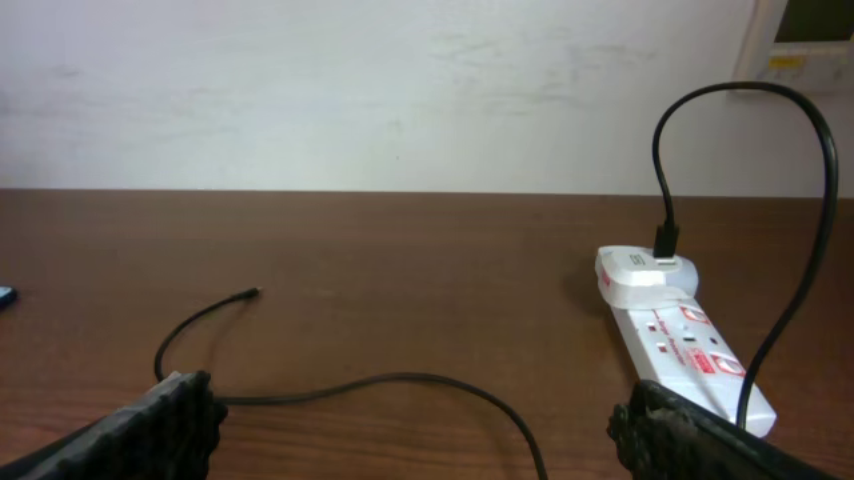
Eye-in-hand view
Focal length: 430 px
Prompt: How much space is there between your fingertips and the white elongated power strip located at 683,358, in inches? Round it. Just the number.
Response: 11

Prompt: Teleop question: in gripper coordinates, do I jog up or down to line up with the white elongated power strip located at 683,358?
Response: down

